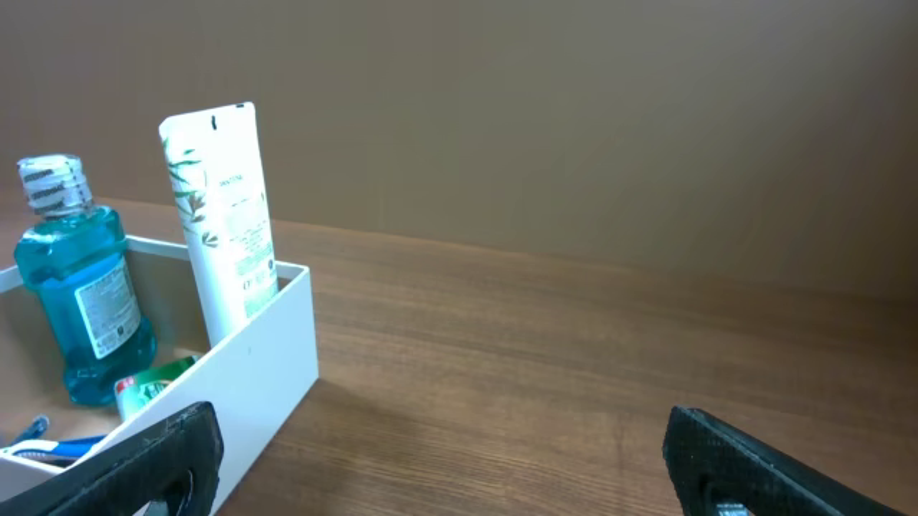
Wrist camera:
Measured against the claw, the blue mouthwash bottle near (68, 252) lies left.
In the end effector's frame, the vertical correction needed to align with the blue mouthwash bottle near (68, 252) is 4.7 cm down.
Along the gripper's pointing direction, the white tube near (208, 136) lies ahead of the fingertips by 18.8 cm.
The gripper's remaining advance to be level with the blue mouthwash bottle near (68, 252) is 19.0 cm.
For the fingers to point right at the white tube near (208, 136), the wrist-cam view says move up.
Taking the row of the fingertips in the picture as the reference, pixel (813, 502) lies below it.
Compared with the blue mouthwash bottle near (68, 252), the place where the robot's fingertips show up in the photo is lower.
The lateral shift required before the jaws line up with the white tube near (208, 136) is 13.7 cm left.
